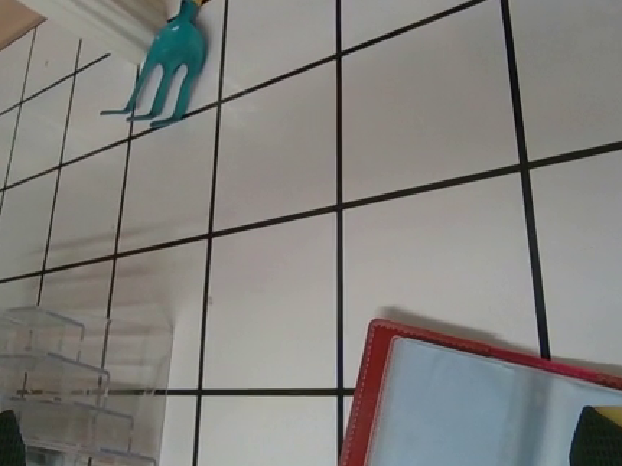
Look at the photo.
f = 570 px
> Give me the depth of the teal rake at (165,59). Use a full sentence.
The range from the camera to the teal rake at (165,59) is 44.6 centimetres.
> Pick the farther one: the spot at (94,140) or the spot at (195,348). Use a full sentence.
Of the pair the spot at (94,140) and the spot at (195,348), the one farther out is the spot at (94,140).
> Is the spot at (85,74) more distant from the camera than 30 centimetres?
Yes
